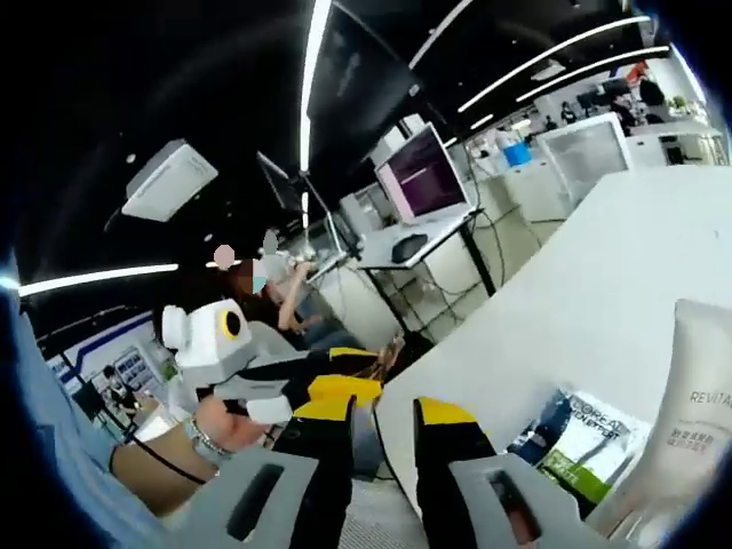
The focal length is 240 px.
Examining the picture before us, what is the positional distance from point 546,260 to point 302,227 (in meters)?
4.193

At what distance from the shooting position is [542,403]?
0.613 feet

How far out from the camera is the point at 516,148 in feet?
6.957

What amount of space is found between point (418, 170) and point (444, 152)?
0.412 ft

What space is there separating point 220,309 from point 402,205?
0.719 m

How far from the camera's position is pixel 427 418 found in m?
0.079

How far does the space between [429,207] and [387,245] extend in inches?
7.09

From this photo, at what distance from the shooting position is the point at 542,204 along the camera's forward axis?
220.5 cm

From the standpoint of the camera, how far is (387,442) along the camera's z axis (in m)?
0.264

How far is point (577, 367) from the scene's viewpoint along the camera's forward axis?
0.189 m

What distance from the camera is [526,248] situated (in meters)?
2.113

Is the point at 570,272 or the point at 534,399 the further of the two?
the point at 570,272

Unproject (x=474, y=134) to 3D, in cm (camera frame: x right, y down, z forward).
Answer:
(189.0, -307.9, 394.8)

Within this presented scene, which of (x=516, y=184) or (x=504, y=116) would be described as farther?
(x=504, y=116)

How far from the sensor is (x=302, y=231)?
160.71 inches

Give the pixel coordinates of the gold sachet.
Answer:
(387, 352)

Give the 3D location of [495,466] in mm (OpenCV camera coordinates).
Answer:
(31, 49, 47)

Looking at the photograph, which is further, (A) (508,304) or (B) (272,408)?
(A) (508,304)

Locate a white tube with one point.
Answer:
[684,435]
